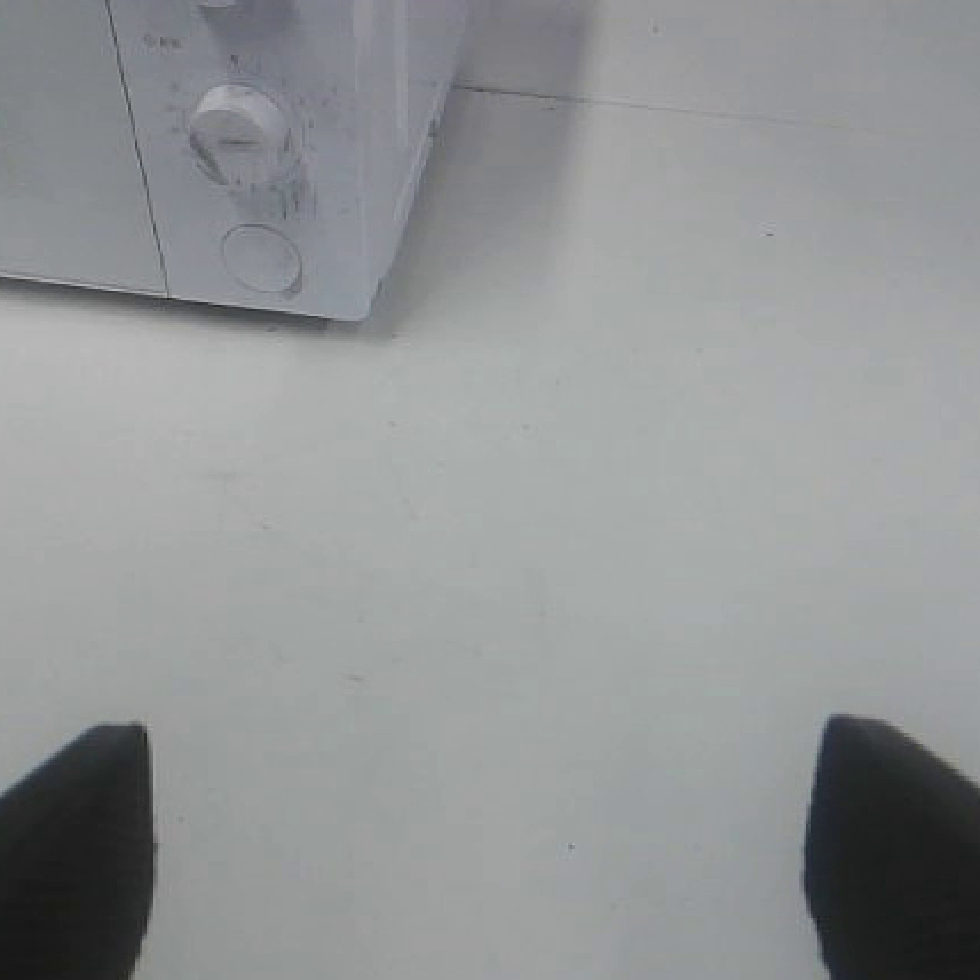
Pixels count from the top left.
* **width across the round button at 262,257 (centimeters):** 3.4
